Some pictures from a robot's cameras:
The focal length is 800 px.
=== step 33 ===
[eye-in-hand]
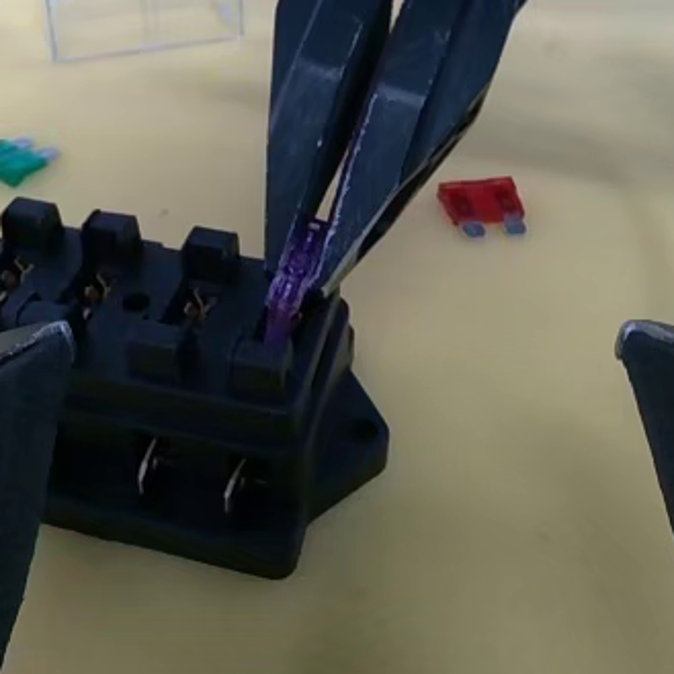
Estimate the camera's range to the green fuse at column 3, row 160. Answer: 22.4 centimeters
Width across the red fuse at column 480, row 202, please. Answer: 2.1 centimeters
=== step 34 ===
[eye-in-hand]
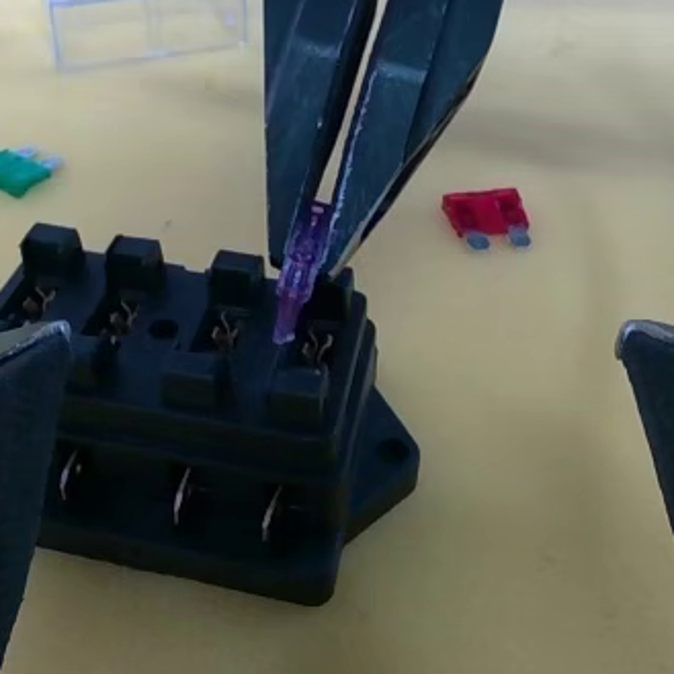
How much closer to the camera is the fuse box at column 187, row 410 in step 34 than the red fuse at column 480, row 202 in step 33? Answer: 8.6 centimeters
